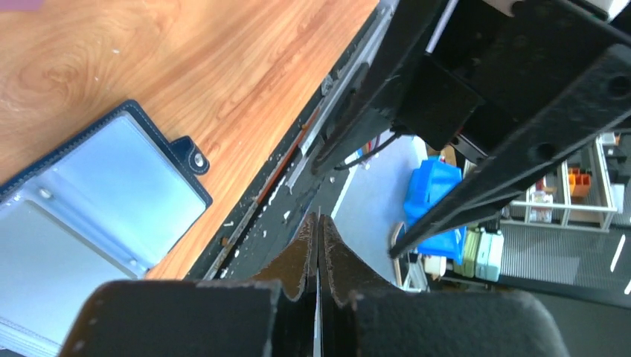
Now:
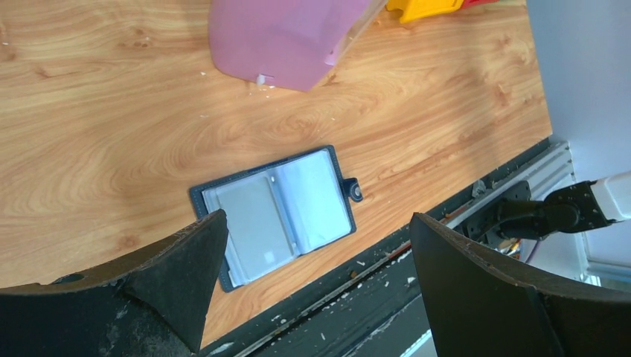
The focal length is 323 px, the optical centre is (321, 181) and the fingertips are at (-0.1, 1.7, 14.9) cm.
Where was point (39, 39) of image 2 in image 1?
out of view
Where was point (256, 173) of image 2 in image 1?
[5, 199]
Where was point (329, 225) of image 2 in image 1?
[174, 216]
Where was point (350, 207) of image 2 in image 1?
[194, 180]
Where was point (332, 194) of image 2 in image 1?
[163, 171]
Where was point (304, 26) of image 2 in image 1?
out of view
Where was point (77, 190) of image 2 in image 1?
out of view
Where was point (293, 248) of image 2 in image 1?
[131, 268]
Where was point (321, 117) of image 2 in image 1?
[92, 53]
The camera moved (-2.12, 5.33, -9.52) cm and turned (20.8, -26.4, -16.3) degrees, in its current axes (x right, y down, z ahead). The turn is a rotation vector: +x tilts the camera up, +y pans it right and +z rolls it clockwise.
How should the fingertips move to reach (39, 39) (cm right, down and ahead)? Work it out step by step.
Match in image 1: out of view, so can't triangulate
Estimated depth ≈ 23.6 cm
Right of the camera ≈ -20.9 cm
Down from the camera ≈ -10.5 cm
Offset = (right, down, depth) − fingertips = (-20.9, -10.5, 23.6) − (-0.1, 1.7, 14.9) = (-20.8, -12.2, 8.7) cm
Between the fingers? no
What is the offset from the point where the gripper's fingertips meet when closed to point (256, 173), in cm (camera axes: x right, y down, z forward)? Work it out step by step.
Match in image 1: (5, 199)
Lens distortion: small
Without the rotation = (5, 199) rotated by (-20.8, 26.4, 16.3) degrees = (200, 249)
Shift in y = 249 − 173 = 76 px
Pixels from centre = 249 − 181 = 68 px
Depth = (focal length × move down − pixels from centre × move ahead) ÷ shift = (323 × 5.33 − 68 × (-9.52)) ÷ 76 = (1721.59 − (-647.36)) ÷ 76 = 2368.95 ÷ 76 = 31.2 cm
Right of the camera = (x − centre x) × depth ÷ focal length = (256 − 321) × 31.2 ÷ 323 = -6.3 cm
Down from the camera = (y − centre y) × depth ÷ focal length = (173 − 181) × 31.2 ÷ 323 = -0.8 cm
Offset = (right, down, depth) − fingertips = (-6.3, -0.8, 31.2) − (-0.1, 1.7, 14.9) = (-6.2, -2.5, 16.3) cm
Between the fingers? no
